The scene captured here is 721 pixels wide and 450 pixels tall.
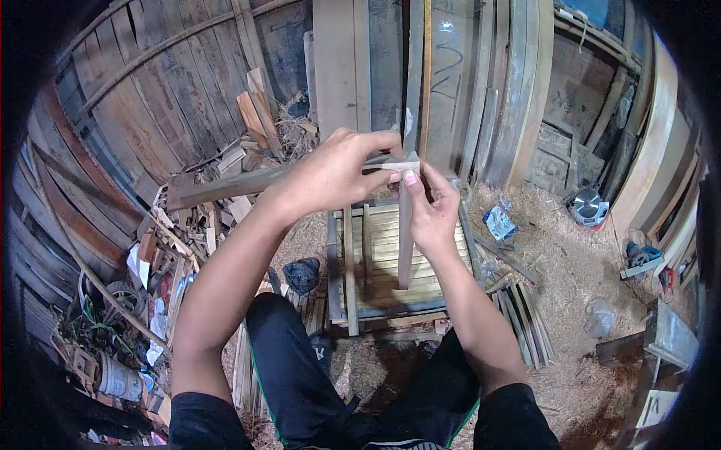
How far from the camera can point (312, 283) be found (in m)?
0.953

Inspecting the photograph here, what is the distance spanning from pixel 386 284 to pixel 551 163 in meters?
1.252

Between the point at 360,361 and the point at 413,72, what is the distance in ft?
4.045

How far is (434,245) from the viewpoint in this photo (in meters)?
0.292

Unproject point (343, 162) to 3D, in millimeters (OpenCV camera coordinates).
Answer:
(-20, -67, 216)

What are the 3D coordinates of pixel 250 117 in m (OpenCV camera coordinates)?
(-0.796, -0.799, 1.327)

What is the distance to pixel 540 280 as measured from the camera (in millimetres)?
770

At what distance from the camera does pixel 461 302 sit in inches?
11.88

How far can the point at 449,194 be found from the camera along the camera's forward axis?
11.22 inches

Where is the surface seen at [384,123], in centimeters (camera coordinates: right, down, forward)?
(10.6, -55.9, 109.0)

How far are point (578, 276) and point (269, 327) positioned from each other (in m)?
1.248

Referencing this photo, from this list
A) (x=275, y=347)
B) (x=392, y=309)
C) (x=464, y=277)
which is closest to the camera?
(x=464, y=277)

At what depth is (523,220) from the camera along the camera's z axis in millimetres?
930

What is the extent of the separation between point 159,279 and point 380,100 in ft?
5.550

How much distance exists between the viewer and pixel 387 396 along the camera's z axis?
678 millimetres

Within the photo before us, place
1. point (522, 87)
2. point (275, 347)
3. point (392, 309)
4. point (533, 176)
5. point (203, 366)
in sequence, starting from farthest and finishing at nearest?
point (533, 176)
point (522, 87)
point (392, 309)
point (275, 347)
point (203, 366)

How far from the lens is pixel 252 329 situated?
415 millimetres

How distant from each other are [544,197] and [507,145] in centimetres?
38.9

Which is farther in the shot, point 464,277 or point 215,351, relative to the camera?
point 464,277

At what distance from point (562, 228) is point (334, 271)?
1123mm

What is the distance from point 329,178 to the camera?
0.218m

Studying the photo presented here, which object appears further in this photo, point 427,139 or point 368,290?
point 427,139
